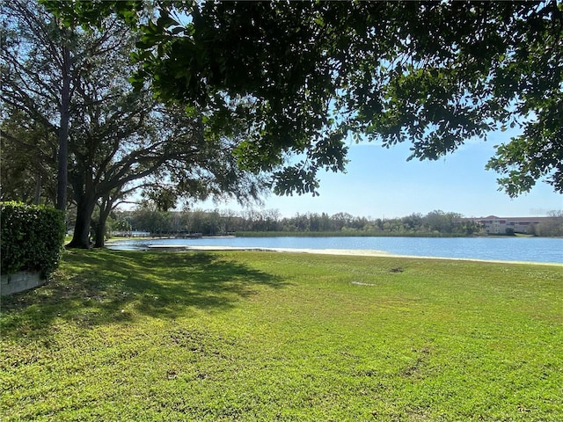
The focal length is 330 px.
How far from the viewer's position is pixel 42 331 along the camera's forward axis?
352 cm

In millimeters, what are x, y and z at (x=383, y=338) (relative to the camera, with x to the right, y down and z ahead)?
(1218, 1524, 3949)

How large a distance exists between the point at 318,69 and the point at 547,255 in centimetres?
2764

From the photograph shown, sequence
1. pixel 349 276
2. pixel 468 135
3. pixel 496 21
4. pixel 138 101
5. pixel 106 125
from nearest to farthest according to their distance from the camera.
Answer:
pixel 496 21 → pixel 468 135 → pixel 349 276 → pixel 138 101 → pixel 106 125

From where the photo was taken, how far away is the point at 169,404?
7.93 feet

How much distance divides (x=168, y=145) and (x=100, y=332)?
39.3 ft

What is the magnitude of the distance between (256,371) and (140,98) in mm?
10994

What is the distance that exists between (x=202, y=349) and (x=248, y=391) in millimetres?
1012

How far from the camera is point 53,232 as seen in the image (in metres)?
5.76

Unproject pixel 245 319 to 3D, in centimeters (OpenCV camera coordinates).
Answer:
(-51, 155, 469)

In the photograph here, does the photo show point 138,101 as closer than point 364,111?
No

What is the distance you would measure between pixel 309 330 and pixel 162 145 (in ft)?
42.2

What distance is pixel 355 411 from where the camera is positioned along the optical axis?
2393 millimetres

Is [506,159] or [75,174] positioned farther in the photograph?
[75,174]

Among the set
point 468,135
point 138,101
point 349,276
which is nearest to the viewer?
point 468,135

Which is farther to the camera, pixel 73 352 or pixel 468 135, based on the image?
pixel 73 352

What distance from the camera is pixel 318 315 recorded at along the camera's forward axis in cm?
504

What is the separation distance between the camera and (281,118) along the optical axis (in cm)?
206

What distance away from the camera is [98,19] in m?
2.05

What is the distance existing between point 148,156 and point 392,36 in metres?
14.6

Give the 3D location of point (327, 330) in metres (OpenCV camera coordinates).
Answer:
(0.60, 1.54, 4.26)

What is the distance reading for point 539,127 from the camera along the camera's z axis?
2643 millimetres

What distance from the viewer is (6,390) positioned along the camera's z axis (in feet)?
8.15
